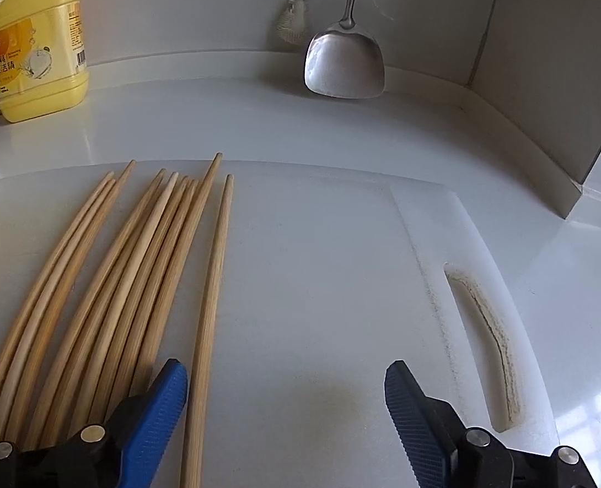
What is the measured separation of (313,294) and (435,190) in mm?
144

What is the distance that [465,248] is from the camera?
0.199 metres

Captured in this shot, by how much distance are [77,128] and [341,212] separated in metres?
0.289

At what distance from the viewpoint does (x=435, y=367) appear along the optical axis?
136 millimetres

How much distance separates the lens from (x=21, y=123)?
312 mm

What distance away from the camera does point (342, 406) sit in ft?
0.389

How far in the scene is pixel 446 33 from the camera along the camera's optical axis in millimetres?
396

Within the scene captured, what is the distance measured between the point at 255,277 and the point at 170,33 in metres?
0.397

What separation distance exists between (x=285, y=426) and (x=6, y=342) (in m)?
0.130

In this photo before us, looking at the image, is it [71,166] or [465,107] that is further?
[465,107]

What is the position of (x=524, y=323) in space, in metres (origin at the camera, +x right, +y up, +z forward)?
(0.139, -0.044, 0.173)

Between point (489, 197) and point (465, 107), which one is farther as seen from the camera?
point (465, 107)

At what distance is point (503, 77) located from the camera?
1.235ft

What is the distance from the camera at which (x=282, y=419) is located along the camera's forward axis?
112mm

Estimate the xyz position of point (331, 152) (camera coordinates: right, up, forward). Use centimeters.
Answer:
(2.6, 7.6, 27.5)

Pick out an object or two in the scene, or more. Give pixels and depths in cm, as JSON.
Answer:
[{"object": "brush", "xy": [292, 23], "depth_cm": 36.8}]

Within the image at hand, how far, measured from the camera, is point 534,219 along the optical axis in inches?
10.53

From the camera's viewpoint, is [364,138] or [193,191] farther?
[364,138]
